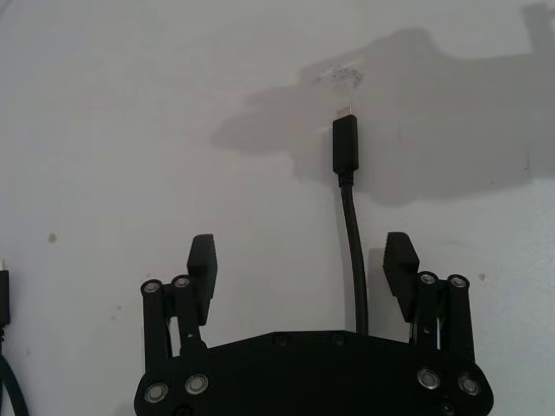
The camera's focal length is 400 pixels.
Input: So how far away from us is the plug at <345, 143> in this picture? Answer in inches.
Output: 7.9 inches
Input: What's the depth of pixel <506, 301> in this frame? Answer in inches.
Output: 6.5 inches
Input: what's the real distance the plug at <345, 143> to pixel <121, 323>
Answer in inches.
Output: 5.9 inches
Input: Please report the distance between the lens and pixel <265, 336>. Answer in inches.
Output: 4.3 inches
